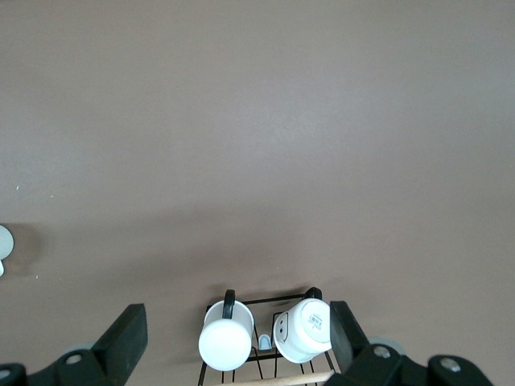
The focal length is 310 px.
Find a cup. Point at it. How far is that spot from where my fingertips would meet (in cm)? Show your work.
Where the fingertips would meet: at (239, 307), depth ≈ 16.4 cm
Cup: at (226, 335), depth ≈ 50.9 cm
Forward = object depth - fingertip depth = 50.9 - 16.4 = 34.5 cm
Right of the fingertips ≈ -4.3 cm
Down from the fingertips ≈ 17.3 cm
Total distance = √(forward² + right² + down²) = √(34.5² + (-4.3)² + 17.3²) = 38.8 cm
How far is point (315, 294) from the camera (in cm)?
60.9
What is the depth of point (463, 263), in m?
0.67
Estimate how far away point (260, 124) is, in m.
0.62
